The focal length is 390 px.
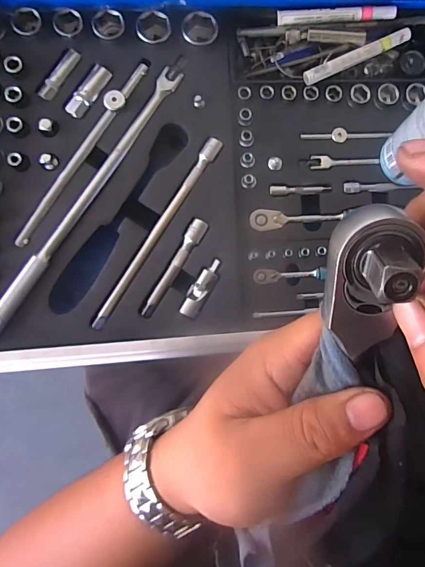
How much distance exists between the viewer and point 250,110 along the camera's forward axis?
0.437m

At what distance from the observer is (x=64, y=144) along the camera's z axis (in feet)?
1.497

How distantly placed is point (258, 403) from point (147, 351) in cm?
25.8

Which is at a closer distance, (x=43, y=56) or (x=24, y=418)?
(x=43, y=56)

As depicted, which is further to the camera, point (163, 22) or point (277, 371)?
point (163, 22)

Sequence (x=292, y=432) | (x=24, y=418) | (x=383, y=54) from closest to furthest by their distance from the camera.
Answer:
(x=292, y=432), (x=383, y=54), (x=24, y=418)

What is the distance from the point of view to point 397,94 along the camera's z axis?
0.427m

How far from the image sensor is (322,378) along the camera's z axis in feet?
0.520

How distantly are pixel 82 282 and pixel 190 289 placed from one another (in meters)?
0.117

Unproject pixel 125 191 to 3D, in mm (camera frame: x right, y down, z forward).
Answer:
(-92, -103, 451)

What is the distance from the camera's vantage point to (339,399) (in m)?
0.152

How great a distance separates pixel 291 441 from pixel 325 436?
13 mm

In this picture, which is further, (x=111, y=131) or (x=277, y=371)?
(x=111, y=131)

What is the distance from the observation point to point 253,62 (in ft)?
1.477

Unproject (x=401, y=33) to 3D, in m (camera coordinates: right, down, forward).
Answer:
(0.225, -0.296, 0.421)

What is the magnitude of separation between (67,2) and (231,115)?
21.6 centimetres

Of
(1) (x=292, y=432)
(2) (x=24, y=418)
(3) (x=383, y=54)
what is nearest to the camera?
(1) (x=292, y=432)

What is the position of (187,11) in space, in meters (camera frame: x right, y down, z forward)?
(-0.025, -0.311, 0.440)

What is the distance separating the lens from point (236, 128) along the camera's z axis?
0.447 m

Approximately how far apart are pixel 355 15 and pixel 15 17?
1.251 ft

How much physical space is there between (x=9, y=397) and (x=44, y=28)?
114.0 cm

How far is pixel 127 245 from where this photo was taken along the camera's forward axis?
44.9 centimetres

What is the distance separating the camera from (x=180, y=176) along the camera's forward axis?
450 millimetres
